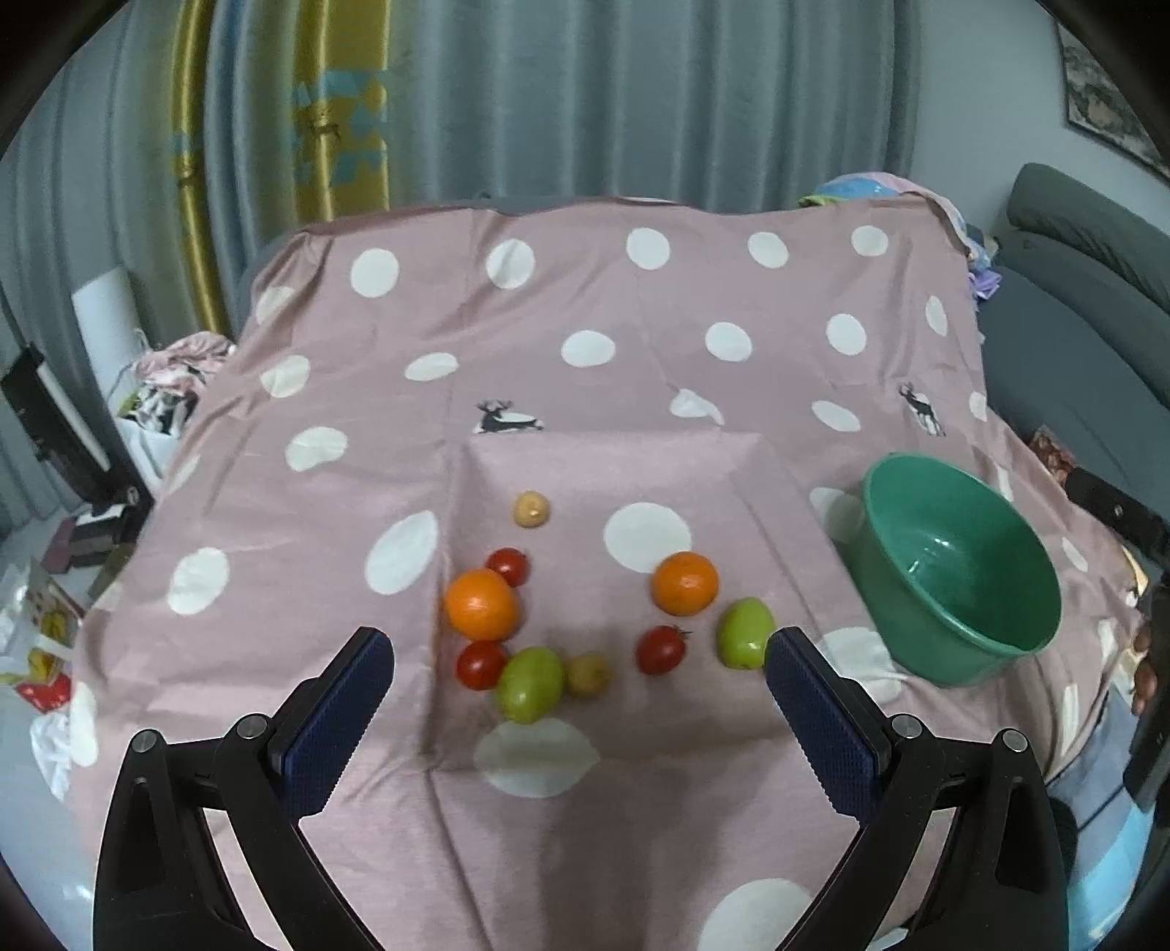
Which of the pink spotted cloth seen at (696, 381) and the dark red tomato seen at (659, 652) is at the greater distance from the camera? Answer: pink spotted cloth
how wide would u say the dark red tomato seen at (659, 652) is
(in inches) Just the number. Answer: 1.2
